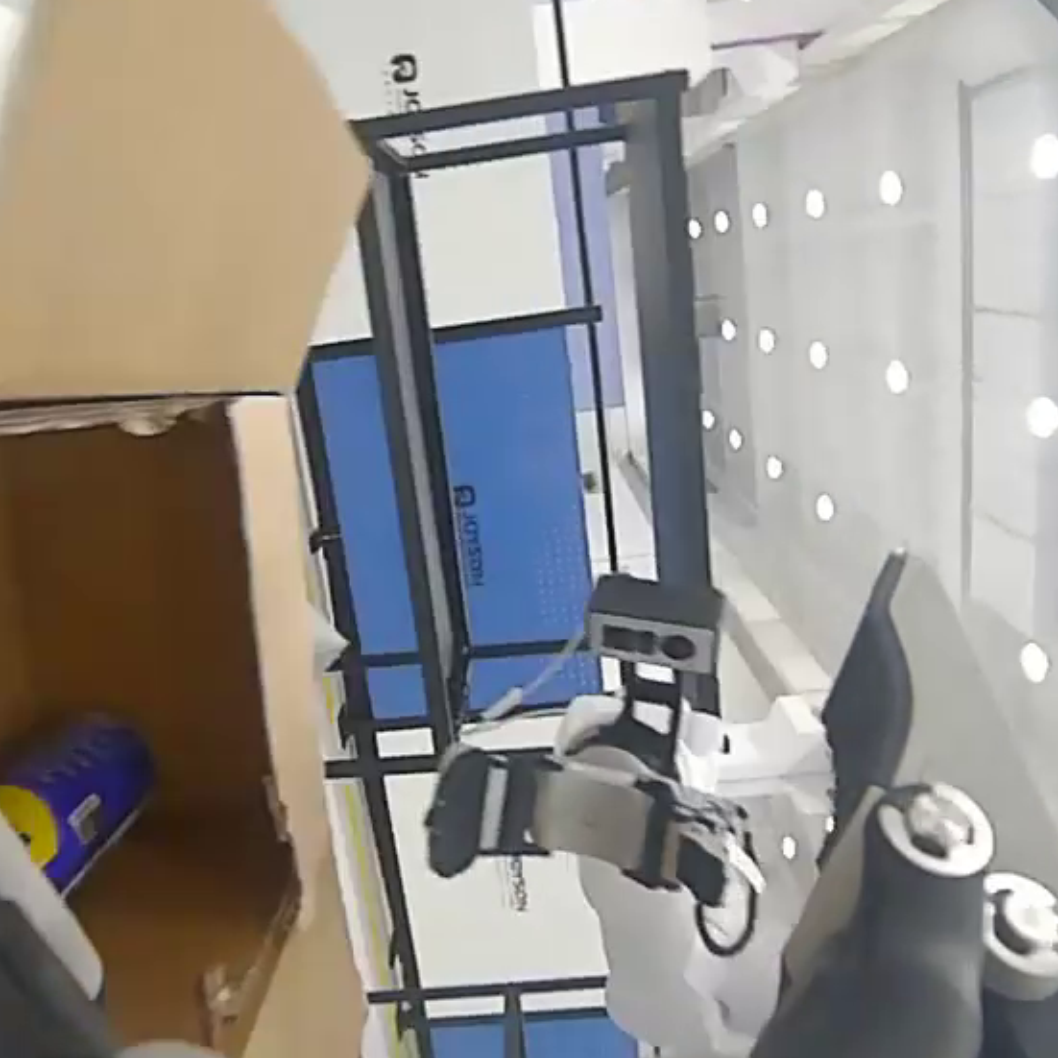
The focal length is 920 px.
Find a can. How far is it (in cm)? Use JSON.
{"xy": [70, 786], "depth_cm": 41.9}
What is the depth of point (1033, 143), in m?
5.691
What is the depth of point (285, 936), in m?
0.399
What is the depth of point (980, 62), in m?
5.915
